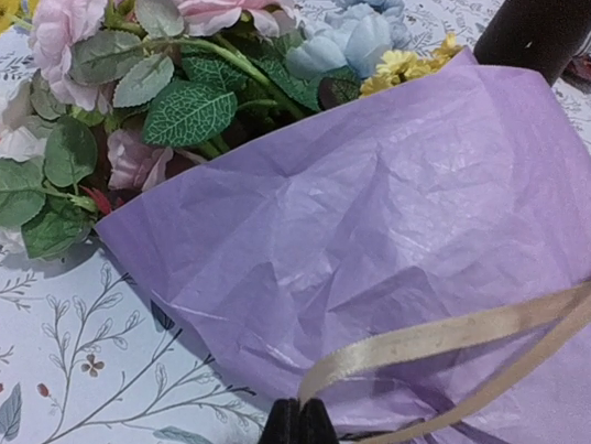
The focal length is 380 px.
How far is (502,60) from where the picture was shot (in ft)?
1.009

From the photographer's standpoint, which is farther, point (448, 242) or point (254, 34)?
point (254, 34)

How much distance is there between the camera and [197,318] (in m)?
0.138

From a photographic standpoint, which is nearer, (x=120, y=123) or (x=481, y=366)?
(x=481, y=366)

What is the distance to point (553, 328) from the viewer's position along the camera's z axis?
12.7 centimetres

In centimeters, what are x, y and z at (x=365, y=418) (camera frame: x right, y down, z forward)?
(2.8, 7.8, 13.4)

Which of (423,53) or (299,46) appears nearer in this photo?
(299,46)

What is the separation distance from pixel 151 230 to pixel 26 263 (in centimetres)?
11.1

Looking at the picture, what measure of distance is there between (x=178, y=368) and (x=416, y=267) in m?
0.127

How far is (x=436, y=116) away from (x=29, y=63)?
33.2 cm

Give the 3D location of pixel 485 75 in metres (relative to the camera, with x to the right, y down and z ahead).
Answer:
(0.091, -0.070, 0.154)

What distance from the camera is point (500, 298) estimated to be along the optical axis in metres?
0.125

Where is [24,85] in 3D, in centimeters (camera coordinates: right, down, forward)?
(-15.3, -7.7, 16.5)

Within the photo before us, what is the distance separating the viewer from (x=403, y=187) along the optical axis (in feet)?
0.440

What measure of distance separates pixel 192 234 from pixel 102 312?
87 mm

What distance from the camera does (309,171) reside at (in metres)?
0.140

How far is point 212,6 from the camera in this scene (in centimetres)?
13.9

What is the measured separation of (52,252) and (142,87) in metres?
0.099

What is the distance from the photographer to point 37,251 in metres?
0.164

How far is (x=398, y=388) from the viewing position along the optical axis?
138 mm

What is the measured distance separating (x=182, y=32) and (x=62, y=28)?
2.04 inches

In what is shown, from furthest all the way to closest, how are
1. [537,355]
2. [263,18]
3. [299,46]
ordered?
[299,46], [263,18], [537,355]

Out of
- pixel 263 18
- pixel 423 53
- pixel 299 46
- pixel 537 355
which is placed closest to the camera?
pixel 537 355
